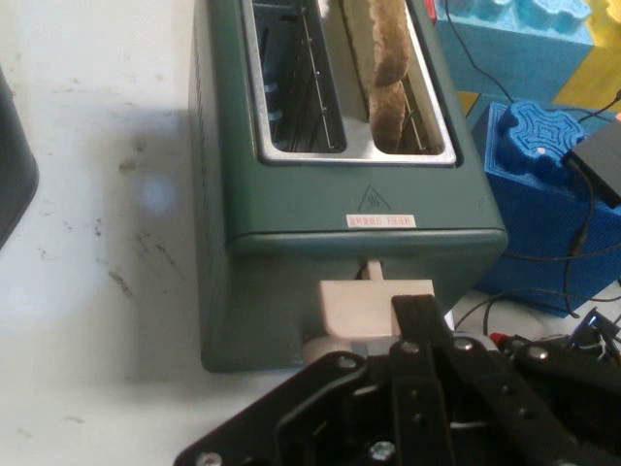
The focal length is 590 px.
When the spot at pixel (473, 36) and the lever at (362, 307) are compared by distance to the camera, the closer is the lever at (362, 307).
The spot at pixel (220, 282) appears at a camera distance of 25.8cm.
The actual distance between the lever at (362, 307) and the toaster at (291, 214) is close to 4.9cm.
In this image, the depth of the toaster at (291, 214) is roughly 24.2cm.
Looking at the spot at pixel (606, 337) and the spot at pixel (479, 229), what sits nearer the lens is the spot at pixel (479, 229).
In this image, the depth of the bread at (388, 57) is roughly 25.2cm.
The photo places the spot at pixel (169, 360) at a depth of 36.0cm.
In the depth comparison of the spot at pixel (549, 332) and the spot at pixel (432, 316), the closer one is the spot at pixel (432, 316).
